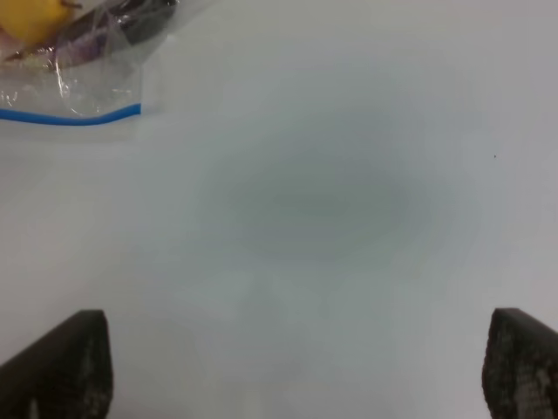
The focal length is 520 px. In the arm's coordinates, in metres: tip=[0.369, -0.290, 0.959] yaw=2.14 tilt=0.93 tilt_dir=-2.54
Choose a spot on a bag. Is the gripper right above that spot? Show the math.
Bag: pixel (74, 71)
Going straight down, the gripper lands: below the image
Gap right in the image ≈ -0.199 m
Gap up in the image ≈ 0.324 m
Image right, in the arm's axes = (cos(yaw), sin(yaw)) = (cos(2.14), sin(2.14)) = (-0.539, 0.842)
Image up, in the arm's axes = (-sin(yaw), cos(yaw)) = (-0.842, -0.539)
Move = gap right × image right + gap up × image up = -0.199 × (-0.539, 0.842) + 0.324 × (-0.842, -0.539) = (-0.166, -0.342) m
Target = tip + move = (0.369, -0.290) + (-0.166, -0.342) = (0.203, -0.632) m
Length of the move = √((-0.166)² + (-0.342)²) = 0.380 m
Lined up (within 0.02 m)? 0.380 ≥ 0.02, so no
